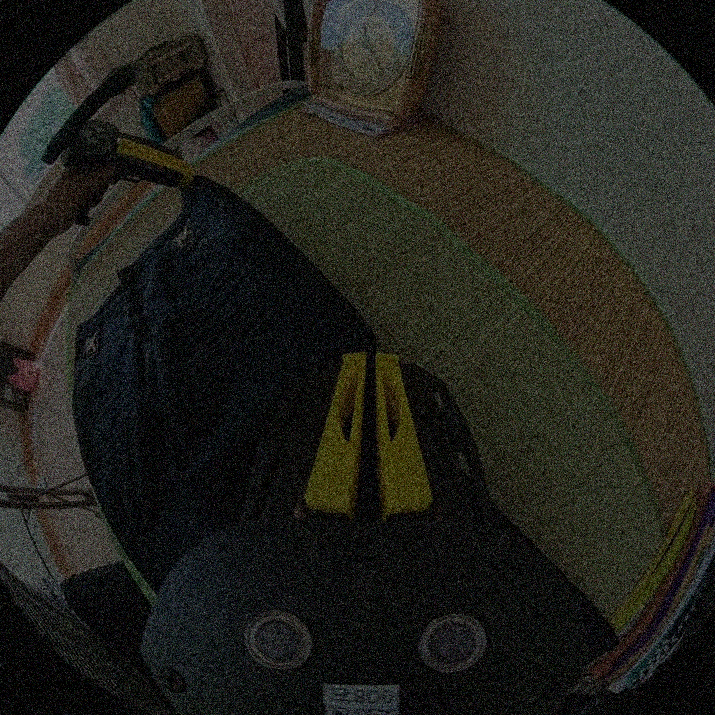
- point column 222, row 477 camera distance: 26.5 centimetres
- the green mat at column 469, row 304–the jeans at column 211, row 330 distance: 37.4 centimetres
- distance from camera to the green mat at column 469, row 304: 31.1 centimetres
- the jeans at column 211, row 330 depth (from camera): 32.5 centimetres
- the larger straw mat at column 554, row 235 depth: 32.2 centimetres
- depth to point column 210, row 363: 31.2 centimetres
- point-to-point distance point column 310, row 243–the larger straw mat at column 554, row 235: 44.4 centimetres
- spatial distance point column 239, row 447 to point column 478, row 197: 55.5 centimetres
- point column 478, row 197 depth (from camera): 35.6 centimetres
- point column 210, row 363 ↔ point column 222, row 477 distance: 15.7 centimetres
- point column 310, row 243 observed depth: 36.8 centimetres
